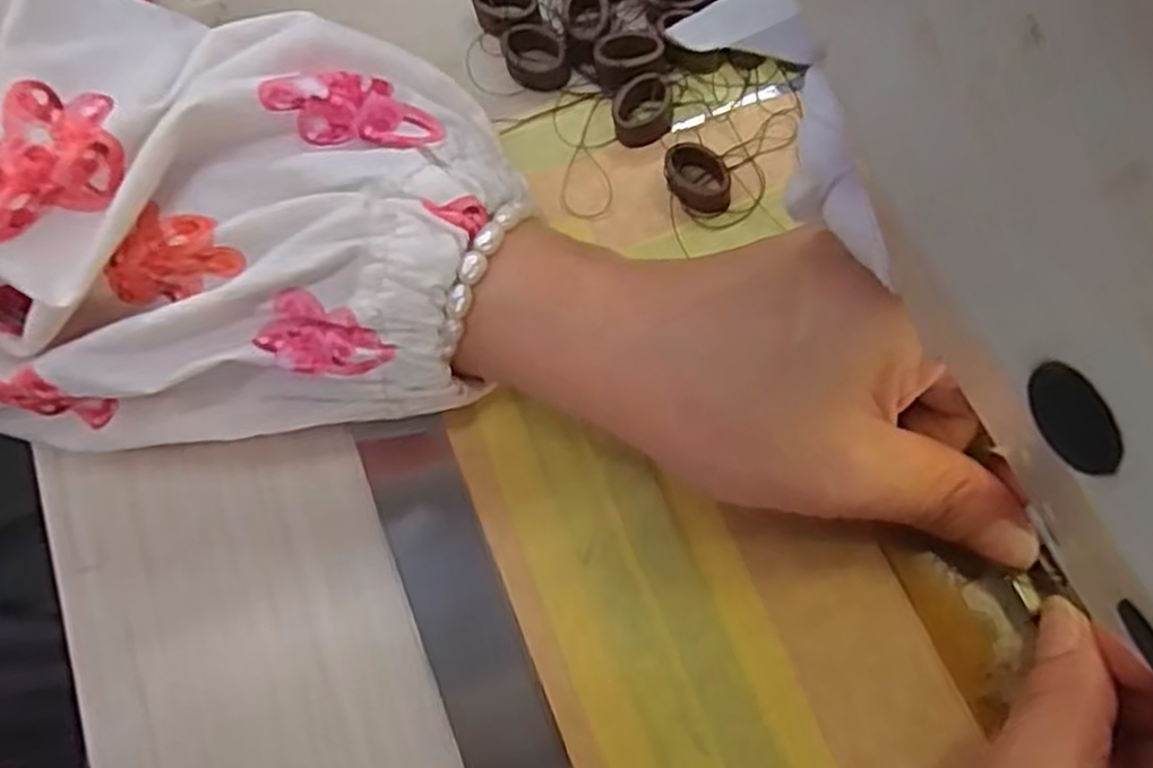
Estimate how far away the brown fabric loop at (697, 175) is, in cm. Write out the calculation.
Endpoints: (697, 143), (697, 217)
Actual size: about 2.0 cm
Size in pixels = 217 - 143 = 74 px
Focal length: about 860 px
Depth = focal length * actual size / size in pixels = 860 * 2.0 / 74 = 23.2 cm
